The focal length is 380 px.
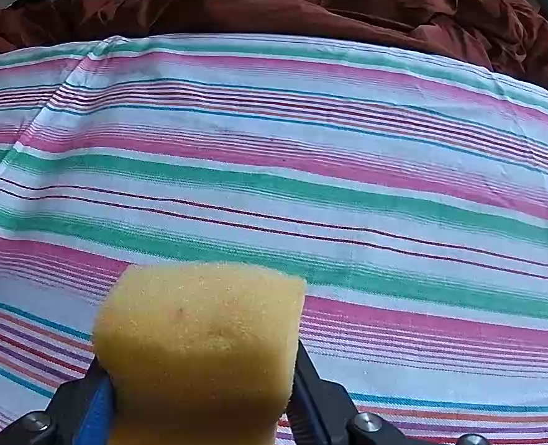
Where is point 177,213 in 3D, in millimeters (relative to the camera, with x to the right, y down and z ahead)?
(-48, -5, 187)

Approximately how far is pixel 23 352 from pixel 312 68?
0.835ft

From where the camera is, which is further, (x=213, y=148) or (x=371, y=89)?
(x=371, y=89)

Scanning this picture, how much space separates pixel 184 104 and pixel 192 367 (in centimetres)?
19.1

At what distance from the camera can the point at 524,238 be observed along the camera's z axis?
0.184 meters

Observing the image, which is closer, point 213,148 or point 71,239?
point 71,239

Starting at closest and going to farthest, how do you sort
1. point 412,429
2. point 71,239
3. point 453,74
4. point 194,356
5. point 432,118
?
point 194,356
point 412,429
point 71,239
point 432,118
point 453,74

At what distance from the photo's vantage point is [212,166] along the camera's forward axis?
20.6cm

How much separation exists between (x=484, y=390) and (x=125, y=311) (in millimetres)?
151

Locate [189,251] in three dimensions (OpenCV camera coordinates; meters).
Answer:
(-0.039, 0.013, 0.175)

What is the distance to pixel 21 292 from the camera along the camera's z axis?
0.158m

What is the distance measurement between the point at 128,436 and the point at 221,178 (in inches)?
5.41

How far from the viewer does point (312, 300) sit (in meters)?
0.163

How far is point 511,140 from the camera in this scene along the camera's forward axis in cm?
22.9

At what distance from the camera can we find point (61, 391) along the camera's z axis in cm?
8.0

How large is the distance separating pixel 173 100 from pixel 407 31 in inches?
10.47

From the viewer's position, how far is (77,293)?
6.27 inches

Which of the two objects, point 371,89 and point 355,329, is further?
point 371,89

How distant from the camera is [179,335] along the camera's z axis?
0.300 ft

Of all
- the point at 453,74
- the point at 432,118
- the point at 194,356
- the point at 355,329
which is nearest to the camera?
the point at 194,356

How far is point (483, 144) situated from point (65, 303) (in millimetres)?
264

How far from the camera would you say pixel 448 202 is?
19.6cm

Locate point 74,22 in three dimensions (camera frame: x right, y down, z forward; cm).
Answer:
(-23.0, -25.2, 37.4)
